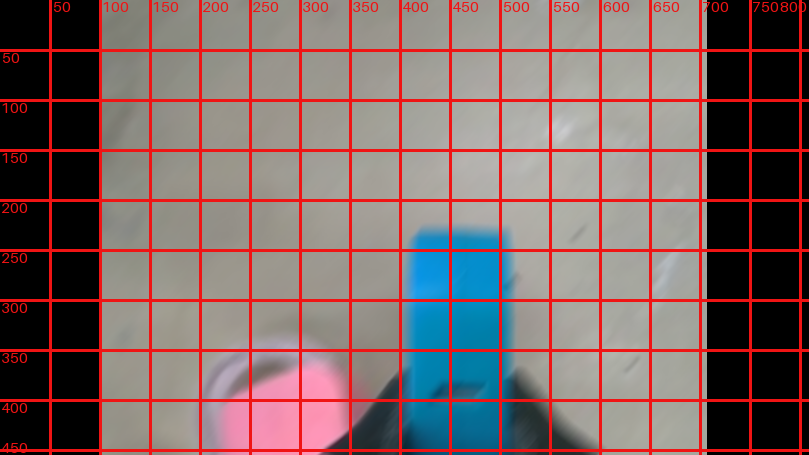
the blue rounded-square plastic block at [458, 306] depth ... 111 millimeters
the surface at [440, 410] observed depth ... 110 millimeters
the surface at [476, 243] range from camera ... 120 millimeters
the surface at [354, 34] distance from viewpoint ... 381 millimeters
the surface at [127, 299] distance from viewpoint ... 450 millimeters
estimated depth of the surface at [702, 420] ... 239 millimeters
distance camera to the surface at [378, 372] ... 327 millimeters
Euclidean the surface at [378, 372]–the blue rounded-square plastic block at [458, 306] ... 224 millimeters
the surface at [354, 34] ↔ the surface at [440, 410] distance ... 303 millimeters
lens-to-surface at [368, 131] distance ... 361 millimeters
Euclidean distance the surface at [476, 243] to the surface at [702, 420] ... 167 millimeters
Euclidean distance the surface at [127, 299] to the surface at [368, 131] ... 201 millimeters
